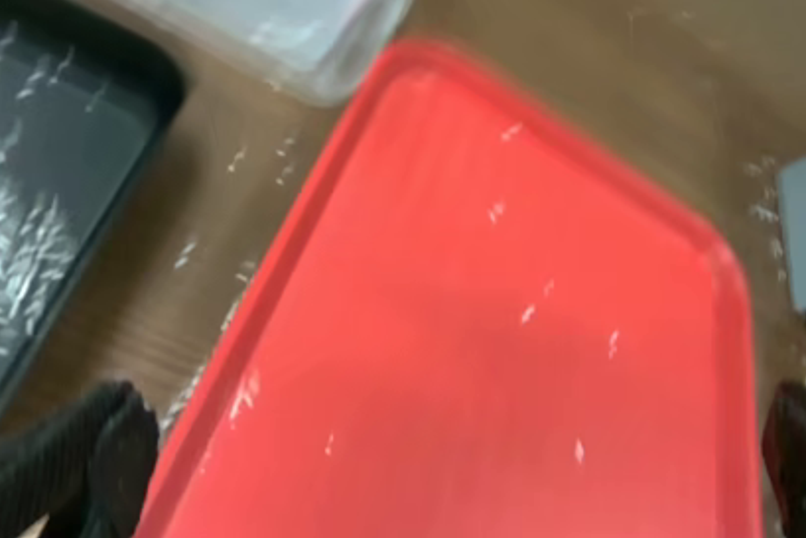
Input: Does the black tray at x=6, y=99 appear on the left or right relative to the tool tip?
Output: left
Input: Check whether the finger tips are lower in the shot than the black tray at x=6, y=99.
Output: yes
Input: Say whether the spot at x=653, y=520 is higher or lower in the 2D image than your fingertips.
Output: lower
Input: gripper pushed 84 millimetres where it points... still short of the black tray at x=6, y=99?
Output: yes
